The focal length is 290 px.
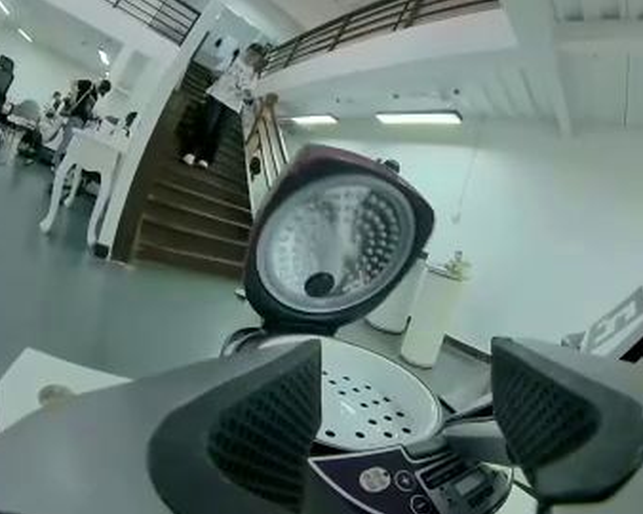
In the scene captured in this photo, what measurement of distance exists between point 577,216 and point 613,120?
103.3cm

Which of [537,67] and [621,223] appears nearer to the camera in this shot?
[537,67]

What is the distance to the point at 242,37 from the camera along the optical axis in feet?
20.101

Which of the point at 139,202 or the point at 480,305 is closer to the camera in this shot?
the point at 139,202

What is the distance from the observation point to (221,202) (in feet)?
10.539

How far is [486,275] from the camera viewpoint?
251.5 centimetres

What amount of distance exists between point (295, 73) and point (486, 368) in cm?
432.0

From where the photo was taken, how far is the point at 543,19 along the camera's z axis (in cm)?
95.9

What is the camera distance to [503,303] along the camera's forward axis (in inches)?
92.56

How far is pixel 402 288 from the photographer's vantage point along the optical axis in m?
2.602

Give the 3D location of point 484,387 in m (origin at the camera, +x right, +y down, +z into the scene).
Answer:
(1.290, 1.166, 2.111)

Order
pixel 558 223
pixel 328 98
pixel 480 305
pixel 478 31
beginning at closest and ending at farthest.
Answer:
pixel 478 31 → pixel 558 223 → pixel 480 305 → pixel 328 98

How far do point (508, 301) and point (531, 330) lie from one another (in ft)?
1.120

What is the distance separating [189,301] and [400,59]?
258.1 cm

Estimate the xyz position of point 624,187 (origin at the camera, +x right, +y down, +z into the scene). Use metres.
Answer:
(2.571, -0.507, 1.528)

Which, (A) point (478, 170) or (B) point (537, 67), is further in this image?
(A) point (478, 170)

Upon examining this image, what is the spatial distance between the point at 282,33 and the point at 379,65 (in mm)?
5602

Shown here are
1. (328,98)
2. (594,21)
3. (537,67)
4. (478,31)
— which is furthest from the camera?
(328,98)

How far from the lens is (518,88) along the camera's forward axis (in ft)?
6.360

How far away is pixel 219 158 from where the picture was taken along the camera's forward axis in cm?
375.0

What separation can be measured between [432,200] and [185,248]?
260.4 centimetres

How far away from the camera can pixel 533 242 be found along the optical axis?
2176mm

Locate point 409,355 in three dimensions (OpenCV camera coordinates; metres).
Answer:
(0.637, 0.765, 2.103)
